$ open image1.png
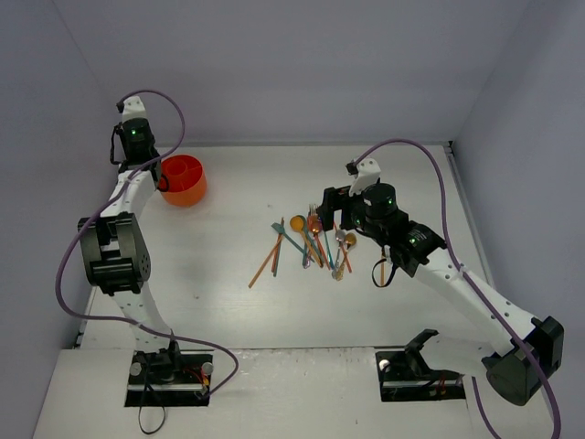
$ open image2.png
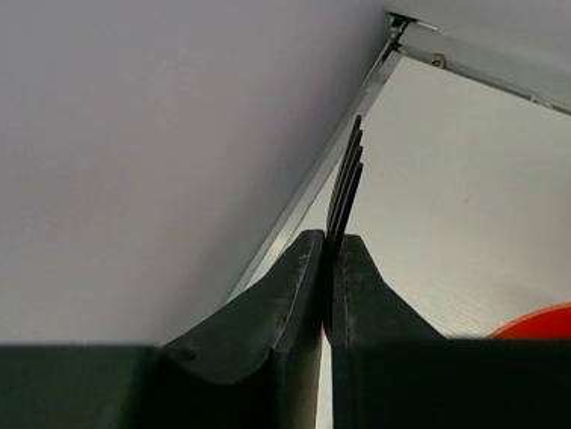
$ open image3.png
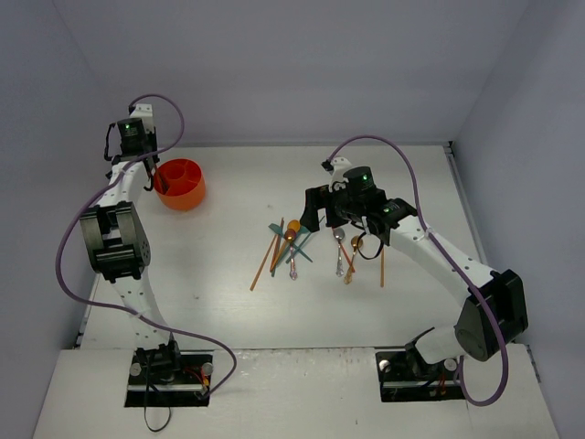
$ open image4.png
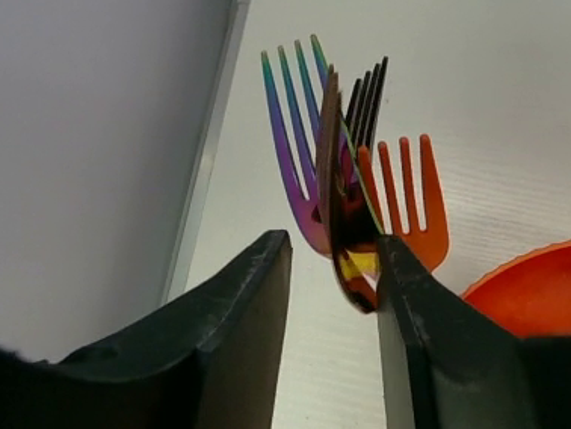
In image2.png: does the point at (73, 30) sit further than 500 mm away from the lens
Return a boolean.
False
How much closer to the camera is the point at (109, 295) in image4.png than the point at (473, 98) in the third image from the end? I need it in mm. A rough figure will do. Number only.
50
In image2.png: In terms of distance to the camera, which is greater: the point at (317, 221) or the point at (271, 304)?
point at (317, 221)
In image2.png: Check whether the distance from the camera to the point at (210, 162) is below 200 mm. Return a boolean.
False
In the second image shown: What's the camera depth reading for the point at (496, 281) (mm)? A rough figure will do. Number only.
332
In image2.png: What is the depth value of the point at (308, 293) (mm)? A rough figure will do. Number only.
105
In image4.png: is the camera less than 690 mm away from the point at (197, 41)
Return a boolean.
True
